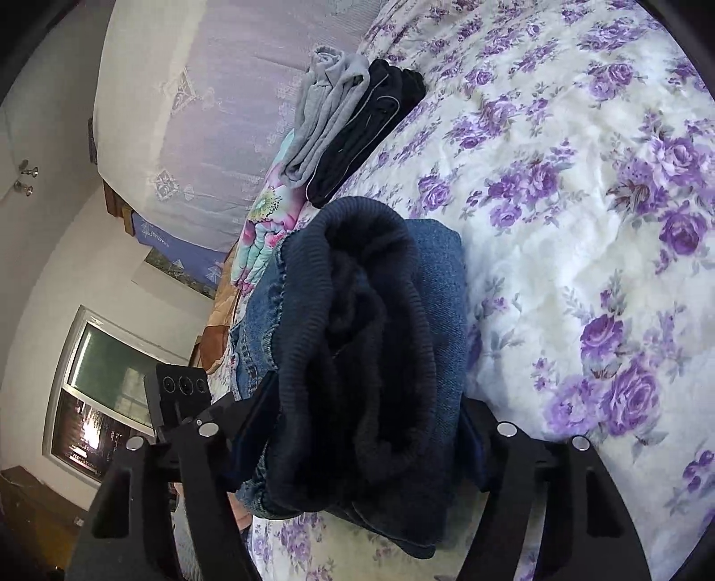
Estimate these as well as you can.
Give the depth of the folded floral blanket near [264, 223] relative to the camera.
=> 56.4 cm
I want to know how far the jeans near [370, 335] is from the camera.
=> 9.0 cm
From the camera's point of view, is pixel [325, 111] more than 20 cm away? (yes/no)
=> Yes
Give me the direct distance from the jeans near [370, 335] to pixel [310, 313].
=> 2.1 cm
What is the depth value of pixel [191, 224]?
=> 112.9 cm
